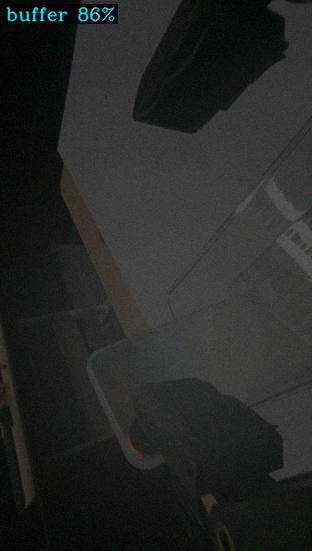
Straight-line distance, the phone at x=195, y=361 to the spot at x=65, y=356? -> About 1.6 metres
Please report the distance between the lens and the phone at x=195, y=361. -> About 0.2 metres
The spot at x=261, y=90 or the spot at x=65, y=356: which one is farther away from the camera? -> The spot at x=65, y=356
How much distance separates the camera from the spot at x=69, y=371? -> About 1.6 metres
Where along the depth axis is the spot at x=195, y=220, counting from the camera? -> About 0.3 metres
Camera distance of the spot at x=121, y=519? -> About 1.3 metres
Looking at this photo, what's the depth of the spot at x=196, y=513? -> About 1.4 metres
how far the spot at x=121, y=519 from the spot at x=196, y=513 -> About 0.4 metres
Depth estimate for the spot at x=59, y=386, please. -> About 1.7 metres
